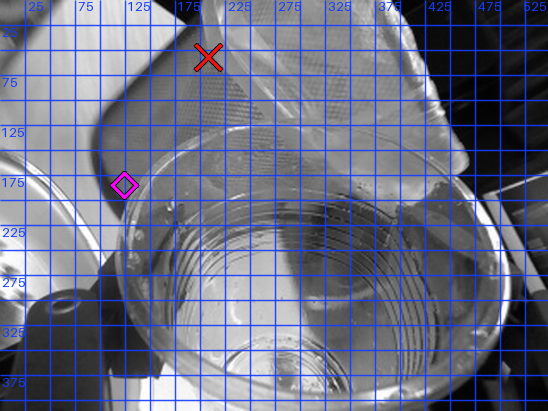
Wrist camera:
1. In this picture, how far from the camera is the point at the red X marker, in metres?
Approximately 0.261 metres.
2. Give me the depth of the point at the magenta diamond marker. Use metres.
0.324 metres or so.
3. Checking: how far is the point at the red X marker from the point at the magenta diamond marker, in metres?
Roughly 0.138 metres in a straight line.
